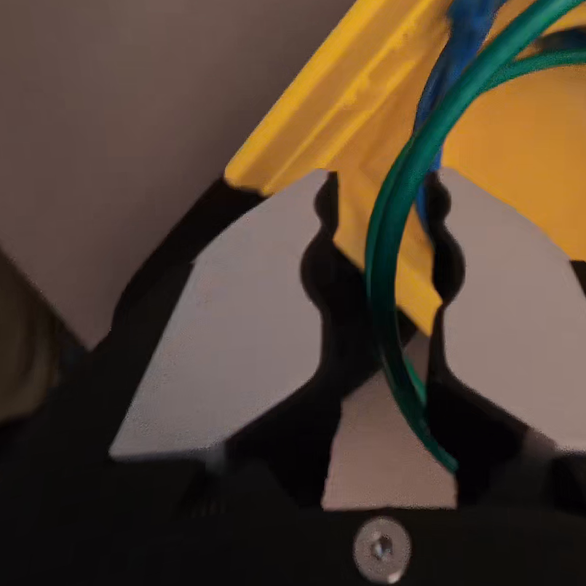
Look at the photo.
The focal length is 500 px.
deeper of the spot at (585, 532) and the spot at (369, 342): the spot at (369, 342)
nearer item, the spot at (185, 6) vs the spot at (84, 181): the spot at (185, 6)
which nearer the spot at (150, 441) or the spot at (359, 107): the spot at (150, 441)
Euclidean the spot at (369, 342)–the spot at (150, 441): 18.1 cm
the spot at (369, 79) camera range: 15.2 cm
